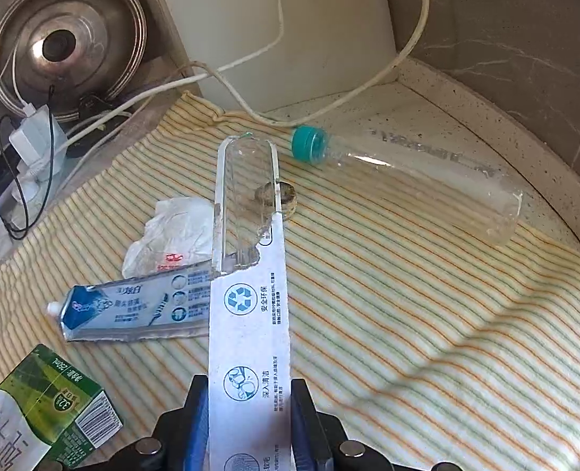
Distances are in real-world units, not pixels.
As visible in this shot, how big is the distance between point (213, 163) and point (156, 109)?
14.3cm

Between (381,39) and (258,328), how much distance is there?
0.431 m

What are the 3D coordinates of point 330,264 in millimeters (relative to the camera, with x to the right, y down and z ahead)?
(28, 19, 225)

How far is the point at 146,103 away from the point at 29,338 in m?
0.332

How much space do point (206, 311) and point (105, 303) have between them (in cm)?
8.2

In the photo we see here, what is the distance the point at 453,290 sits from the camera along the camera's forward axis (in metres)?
0.201

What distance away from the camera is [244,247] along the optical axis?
0.411 feet

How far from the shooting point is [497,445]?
124 mm

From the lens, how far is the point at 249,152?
0.490 feet

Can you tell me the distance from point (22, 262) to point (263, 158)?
0.310 meters

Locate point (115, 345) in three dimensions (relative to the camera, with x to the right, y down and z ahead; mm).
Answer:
(-123, 75, 198)

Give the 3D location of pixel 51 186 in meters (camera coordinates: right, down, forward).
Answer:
(-0.304, -0.081, 0.343)

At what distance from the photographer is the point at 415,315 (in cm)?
19.3

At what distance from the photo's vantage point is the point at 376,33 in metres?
0.373

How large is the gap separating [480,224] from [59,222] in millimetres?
412

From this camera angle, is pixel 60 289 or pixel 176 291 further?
pixel 60 289

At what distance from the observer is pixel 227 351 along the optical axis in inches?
4.16

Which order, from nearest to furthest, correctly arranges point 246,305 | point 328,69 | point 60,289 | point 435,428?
point 246,305 < point 435,428 < point 60,289 < point 328,69

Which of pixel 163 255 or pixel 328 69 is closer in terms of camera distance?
pixel 163 255

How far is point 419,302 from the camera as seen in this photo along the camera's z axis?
0.199 meters

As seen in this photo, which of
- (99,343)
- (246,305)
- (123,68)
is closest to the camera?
(246,305)

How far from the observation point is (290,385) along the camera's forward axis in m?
0.106
